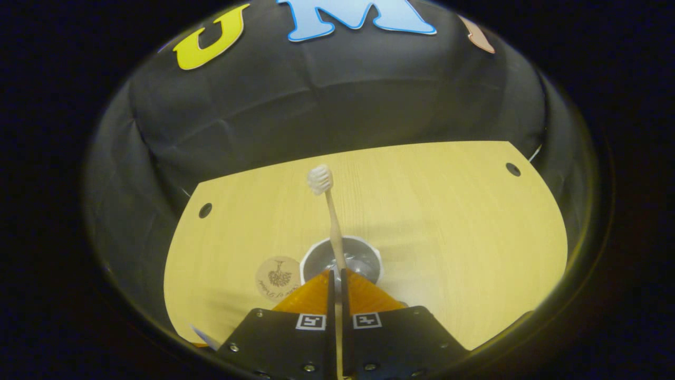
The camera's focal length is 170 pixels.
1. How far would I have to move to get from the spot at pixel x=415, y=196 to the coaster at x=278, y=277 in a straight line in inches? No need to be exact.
12 inches.
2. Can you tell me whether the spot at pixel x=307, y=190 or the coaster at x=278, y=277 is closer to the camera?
The coaster at x=278, y=277.
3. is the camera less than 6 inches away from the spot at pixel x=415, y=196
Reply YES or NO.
NO.
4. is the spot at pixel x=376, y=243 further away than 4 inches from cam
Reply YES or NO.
YES.
